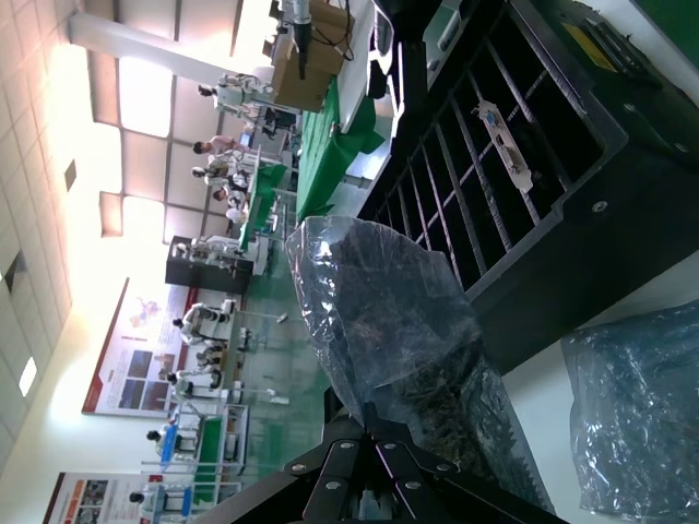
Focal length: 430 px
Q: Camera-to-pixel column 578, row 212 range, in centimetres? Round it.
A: approximately 31 centimeters
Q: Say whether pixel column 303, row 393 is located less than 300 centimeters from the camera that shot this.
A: no
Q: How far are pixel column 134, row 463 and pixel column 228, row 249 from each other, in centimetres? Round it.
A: approximately 361 centimeters
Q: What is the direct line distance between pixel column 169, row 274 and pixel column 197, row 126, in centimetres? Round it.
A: approximately 277 centimeters
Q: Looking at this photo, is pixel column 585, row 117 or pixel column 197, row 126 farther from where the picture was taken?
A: pixel column 197, row 126
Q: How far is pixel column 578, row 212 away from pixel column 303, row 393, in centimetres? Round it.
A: approximately 411 centimeters
